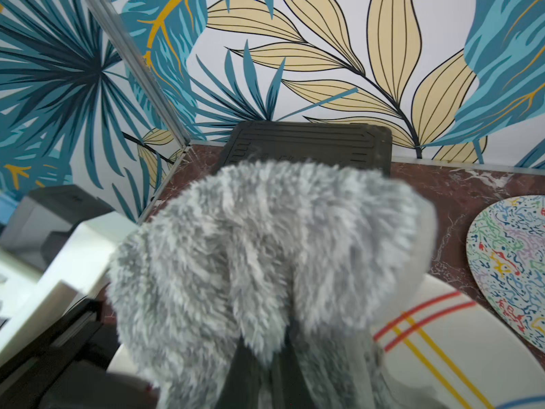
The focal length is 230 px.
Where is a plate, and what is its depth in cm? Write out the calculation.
Position in the image: (530, 240)
Edge pixels: (531, 195), (531, 343)
Span in the image = 343 − 195 = 148 px
Physical span ≈ 23.1 cm
Depth = focal length × physical span / span in the image = 230 × 23.1 / 148 = 35.9 cm
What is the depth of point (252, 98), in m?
0.558
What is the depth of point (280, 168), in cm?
7.4
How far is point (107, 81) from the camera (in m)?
0.537
